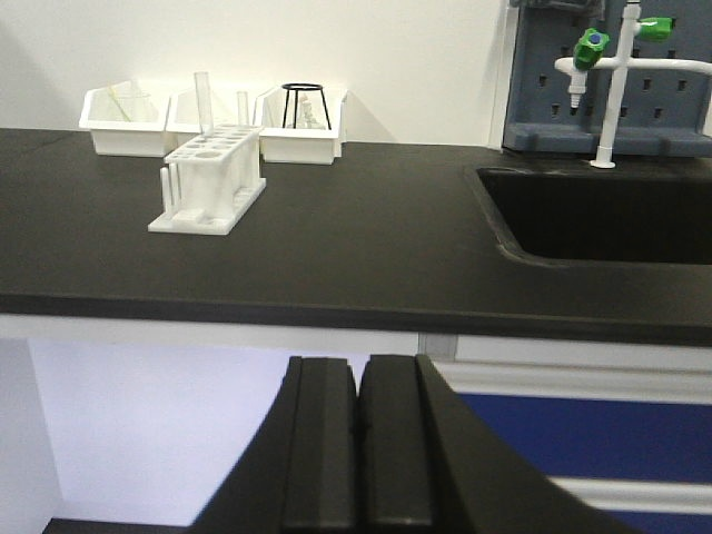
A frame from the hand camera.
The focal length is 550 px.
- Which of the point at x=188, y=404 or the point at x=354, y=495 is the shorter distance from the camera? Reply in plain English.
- Should be the point at x=354, y=495.
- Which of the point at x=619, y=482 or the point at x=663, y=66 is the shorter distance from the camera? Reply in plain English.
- Should be the point at x=619, y=482.
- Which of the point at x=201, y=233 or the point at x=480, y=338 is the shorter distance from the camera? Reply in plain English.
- Should be the point at x=480, y=338.
